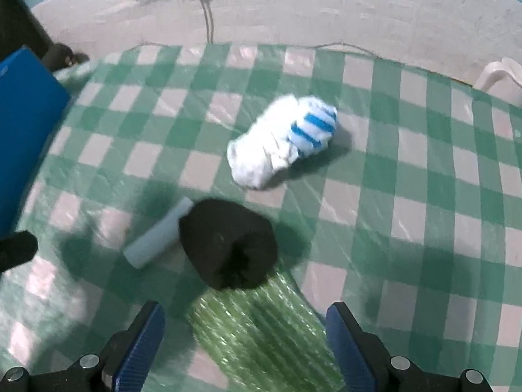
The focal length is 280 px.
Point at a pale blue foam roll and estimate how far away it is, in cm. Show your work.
Location: (160, 239)
Endpoints: (154, 224), (173, 246)
Size in the image = √((173 − 154)² + (246 − 224)²) = 29 px
Real size ≈ 2.3 cm
Distance = focal length × real size ÷ size in the image = 280 × 2.3 ÷ 29 = 22.2 cm
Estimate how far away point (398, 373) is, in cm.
6.6
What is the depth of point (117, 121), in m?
0.26
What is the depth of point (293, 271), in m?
0.20
